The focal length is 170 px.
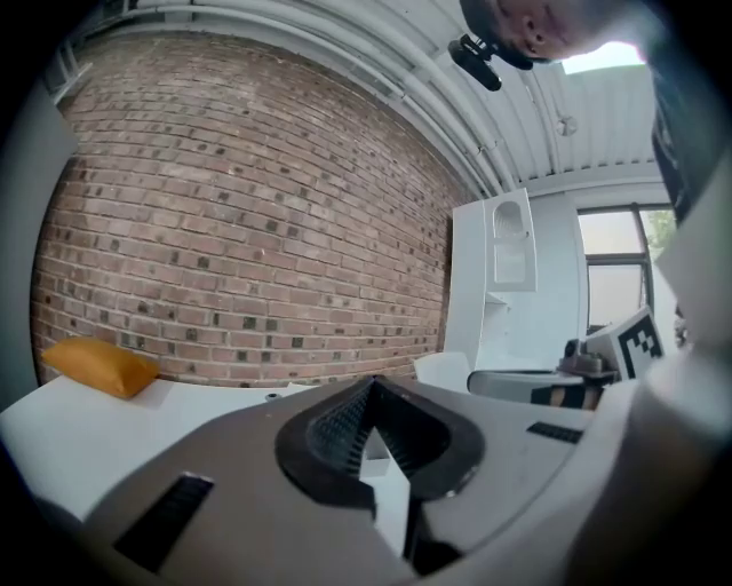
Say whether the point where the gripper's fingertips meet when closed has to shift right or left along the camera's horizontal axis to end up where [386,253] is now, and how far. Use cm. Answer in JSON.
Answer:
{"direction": "right", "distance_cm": 8.3}

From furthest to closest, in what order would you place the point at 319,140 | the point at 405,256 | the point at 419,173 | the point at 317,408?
the point at 419,173 → the point at 405,256 → the point at 319,140 → the point at 317,408

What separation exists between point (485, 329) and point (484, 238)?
0.929 m

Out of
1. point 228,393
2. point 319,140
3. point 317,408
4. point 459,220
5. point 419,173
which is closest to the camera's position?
point 317,408

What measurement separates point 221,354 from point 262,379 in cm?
17.1

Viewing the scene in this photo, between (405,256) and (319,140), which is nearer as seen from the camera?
(319,140)

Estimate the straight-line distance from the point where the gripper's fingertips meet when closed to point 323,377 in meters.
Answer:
0.670

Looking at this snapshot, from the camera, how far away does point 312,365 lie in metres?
0.647

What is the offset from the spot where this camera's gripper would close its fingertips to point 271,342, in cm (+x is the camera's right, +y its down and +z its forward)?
(-35.4, 12.9, 44.9)

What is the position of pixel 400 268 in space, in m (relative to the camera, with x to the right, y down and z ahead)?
(0.179, -0.130, 0.932)

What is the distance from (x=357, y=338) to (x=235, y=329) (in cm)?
49.5

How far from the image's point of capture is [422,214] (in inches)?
41.39

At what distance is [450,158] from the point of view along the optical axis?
1326 mm

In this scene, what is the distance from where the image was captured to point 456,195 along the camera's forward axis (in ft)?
4.532

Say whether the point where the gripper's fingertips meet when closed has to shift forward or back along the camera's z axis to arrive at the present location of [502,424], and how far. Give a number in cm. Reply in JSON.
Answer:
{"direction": "back", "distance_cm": 6.7}

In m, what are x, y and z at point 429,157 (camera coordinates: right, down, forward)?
(0.494, -1.089, 1.142)

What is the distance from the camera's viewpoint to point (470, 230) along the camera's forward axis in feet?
3.464

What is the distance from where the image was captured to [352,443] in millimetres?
73

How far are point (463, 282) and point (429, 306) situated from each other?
28.2cm

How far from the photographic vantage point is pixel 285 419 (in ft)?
0.178

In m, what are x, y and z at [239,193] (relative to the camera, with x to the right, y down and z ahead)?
(-0.453, -0.346, 0.476)

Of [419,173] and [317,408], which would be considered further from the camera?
[419,173]

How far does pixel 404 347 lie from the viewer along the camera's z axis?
958mm

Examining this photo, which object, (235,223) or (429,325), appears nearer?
(235,223)

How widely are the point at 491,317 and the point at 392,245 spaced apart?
1.258 metres

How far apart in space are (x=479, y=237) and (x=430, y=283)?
45.7 cm

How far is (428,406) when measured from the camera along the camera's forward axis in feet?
0.218
